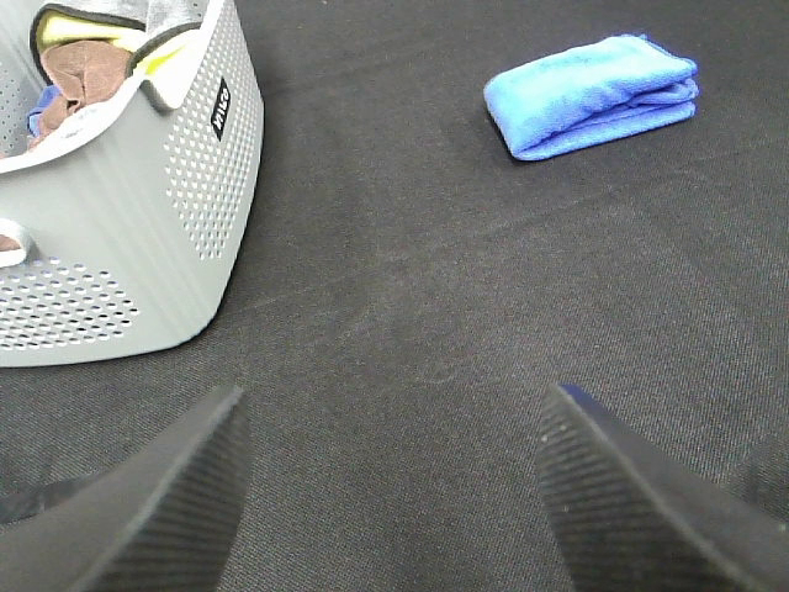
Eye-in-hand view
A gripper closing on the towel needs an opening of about 9 cm.
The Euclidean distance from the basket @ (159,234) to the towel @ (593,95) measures 36 cm.
